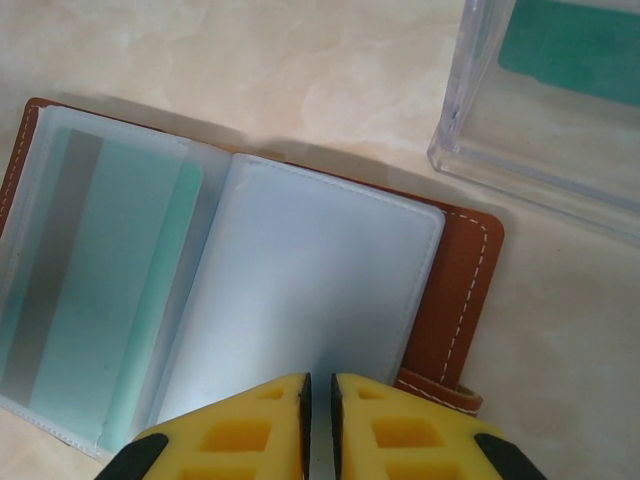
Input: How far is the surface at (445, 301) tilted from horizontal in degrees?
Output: 4°
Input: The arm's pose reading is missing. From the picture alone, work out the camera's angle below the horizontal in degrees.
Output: 72°
